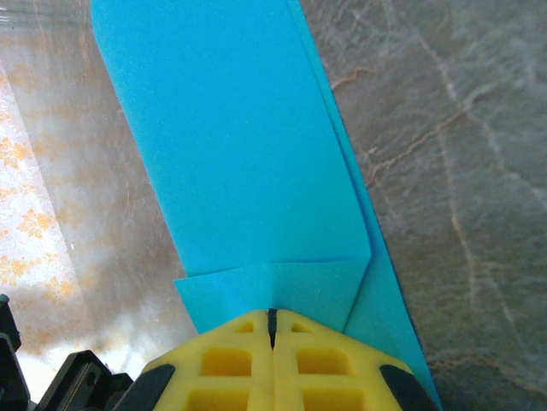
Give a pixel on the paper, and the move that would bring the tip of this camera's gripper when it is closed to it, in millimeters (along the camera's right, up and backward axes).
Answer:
[249, 145], offset (-7, 49, 11)

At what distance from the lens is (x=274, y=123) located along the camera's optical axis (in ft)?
0.24

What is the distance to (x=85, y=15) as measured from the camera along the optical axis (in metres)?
0.16

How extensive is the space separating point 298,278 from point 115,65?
12.0 cm

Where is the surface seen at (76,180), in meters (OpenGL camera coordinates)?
(-0.186, 0.021, -0.308)

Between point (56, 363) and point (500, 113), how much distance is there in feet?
2.72

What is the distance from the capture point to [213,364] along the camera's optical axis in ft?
0.24

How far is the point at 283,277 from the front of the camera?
0.09 meters

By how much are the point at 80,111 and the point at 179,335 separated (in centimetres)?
15.7

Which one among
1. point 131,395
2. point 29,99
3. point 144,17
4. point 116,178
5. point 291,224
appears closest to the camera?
point 131,395

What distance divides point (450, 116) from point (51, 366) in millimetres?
825

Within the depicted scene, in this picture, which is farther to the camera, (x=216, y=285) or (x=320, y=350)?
(x=216, y=285)

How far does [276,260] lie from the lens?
0.286ft

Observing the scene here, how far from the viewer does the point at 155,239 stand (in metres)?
0.17

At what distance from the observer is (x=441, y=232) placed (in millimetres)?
51

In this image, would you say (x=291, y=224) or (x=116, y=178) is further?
(x=116, y=178)

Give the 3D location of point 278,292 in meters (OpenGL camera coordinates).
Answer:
(0.000, -0.024, -0.090)

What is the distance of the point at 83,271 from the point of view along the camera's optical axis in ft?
1.59
